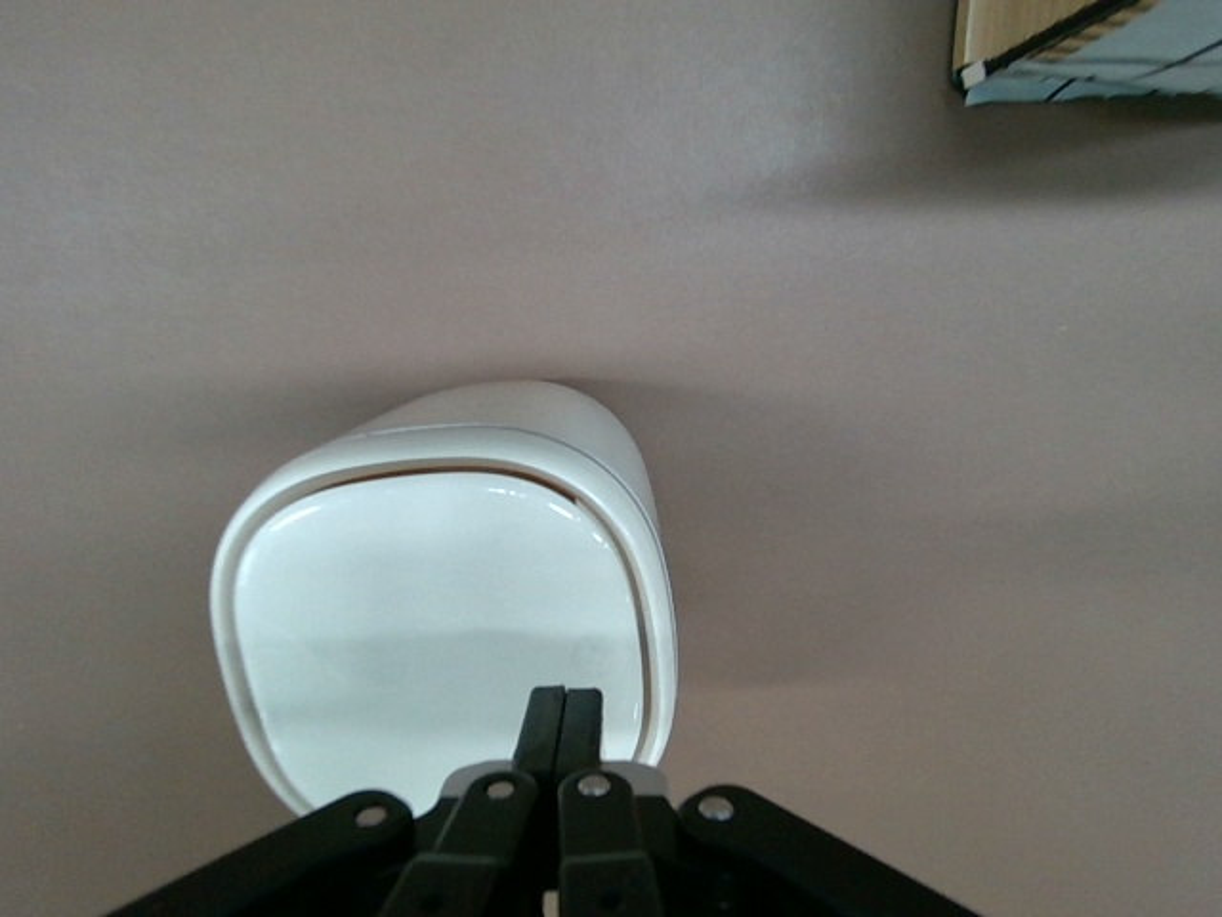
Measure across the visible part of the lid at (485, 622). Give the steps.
Actual span ≈ 12.3 cm
Endpoints: (227, 680), (639, 588)
Span in the image = √((639 − 227)² + (680 − 588)²) = 422 px
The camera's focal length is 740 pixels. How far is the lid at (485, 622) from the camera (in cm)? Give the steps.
Depth = focal length × actual span / span in the image = 740 × 12.3 / 422 = 21.6 cm
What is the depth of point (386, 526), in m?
0.20
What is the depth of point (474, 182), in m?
0.30
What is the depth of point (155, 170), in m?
0.31
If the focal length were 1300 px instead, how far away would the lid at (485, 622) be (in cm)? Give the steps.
Depth = focal length × actual span / span in the image = 1300 × 12.3 / 422 = 37.9 cm
